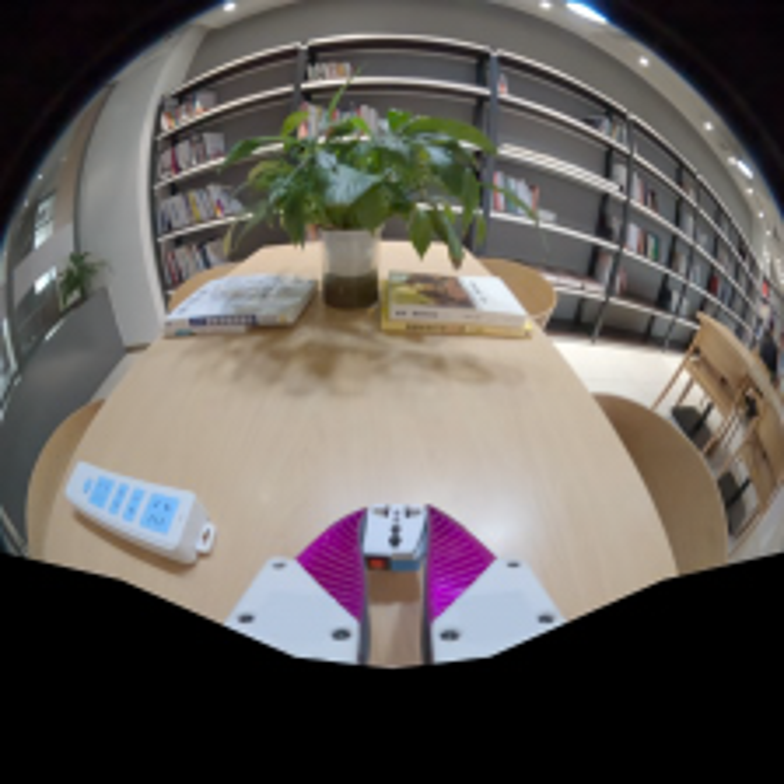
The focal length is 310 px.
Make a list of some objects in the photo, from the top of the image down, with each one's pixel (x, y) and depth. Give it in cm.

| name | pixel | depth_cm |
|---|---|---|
| stacked book | [190, 208] | 137.4 |
| stacked book | [180, 264] | 162.5 |
| wooden chair | [197, 281] | 72.8 |
| wooden chair | [530, 288] | 76.6 |
| stacked book | [411, 302] | 41.5 |
| stacked book | [236, 302] | 43.6 |
| white power strip | [285, 607] | 7.0 |

